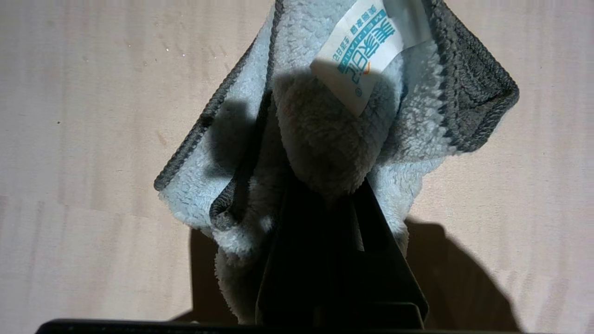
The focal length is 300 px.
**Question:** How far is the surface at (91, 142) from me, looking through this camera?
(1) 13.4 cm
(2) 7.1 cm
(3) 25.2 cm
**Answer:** (1)

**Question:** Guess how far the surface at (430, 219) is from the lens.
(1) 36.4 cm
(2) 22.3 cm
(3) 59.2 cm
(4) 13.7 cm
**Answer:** (4)

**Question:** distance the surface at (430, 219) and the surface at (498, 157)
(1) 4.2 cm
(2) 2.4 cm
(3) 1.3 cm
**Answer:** (1)

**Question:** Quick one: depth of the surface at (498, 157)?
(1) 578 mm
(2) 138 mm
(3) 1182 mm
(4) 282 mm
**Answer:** (2)

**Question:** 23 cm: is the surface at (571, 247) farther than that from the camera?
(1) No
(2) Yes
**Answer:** (1)

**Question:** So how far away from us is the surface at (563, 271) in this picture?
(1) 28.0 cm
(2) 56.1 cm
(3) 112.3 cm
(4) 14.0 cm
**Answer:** (4)

